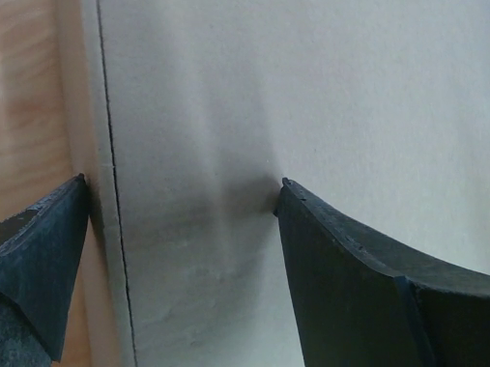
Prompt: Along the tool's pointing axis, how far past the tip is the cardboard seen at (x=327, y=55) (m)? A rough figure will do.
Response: around 0.05 m

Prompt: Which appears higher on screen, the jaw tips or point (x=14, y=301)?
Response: the jaw tips

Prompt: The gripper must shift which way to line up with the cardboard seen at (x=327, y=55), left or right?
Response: right

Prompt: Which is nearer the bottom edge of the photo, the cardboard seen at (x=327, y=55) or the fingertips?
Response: the fingertips

